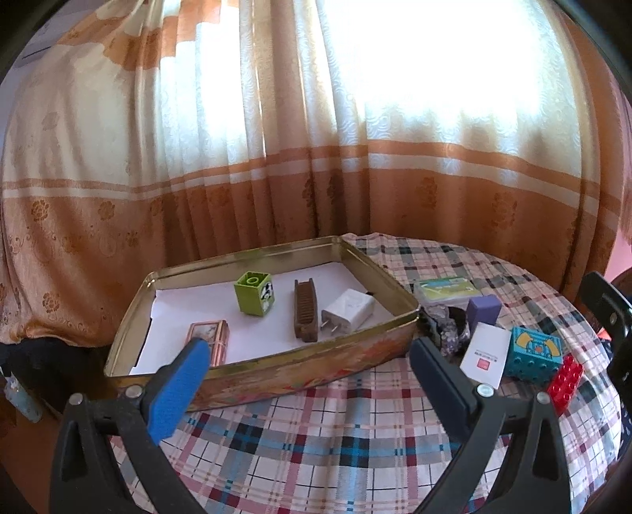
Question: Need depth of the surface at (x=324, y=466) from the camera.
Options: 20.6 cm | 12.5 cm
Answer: 12.5 cm

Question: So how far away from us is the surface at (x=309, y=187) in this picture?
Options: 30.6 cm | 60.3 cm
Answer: 60.3 cm

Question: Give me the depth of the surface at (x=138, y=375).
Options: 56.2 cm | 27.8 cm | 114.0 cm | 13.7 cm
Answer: 13.7 cm

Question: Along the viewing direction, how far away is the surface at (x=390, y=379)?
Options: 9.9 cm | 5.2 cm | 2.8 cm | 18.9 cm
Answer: 18.9 cm

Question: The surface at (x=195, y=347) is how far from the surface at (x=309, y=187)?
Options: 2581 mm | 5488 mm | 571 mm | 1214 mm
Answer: 571 mm

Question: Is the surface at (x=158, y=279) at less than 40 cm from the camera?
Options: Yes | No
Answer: Yes

